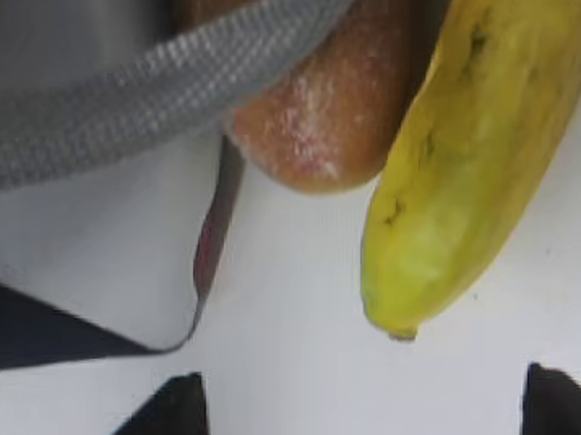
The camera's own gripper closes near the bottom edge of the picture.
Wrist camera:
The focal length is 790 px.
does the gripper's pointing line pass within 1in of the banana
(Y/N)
N
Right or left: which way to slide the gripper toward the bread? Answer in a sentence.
Compared with the jaws, the bread is off to the left.
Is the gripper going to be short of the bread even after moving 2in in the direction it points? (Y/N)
Y
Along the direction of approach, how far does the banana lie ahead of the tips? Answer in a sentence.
To be level with the banana, the gripper must still advance 3.3in.
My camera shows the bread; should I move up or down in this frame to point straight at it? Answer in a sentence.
For the fingers to point right at the bread, the wrist-cam view says move up.
